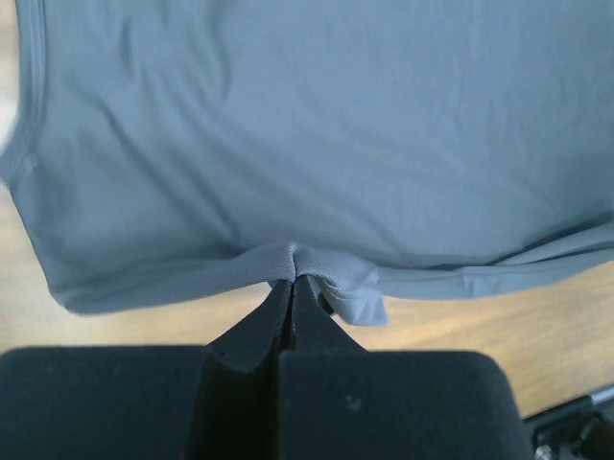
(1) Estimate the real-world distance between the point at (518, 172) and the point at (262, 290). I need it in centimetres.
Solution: 27.3 cm
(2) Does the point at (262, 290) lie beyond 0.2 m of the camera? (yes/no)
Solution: Yes
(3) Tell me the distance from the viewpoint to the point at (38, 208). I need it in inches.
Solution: 8.9 in
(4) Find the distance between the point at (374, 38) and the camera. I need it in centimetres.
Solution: 28.2 cm
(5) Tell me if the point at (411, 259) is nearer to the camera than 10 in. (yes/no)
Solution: No
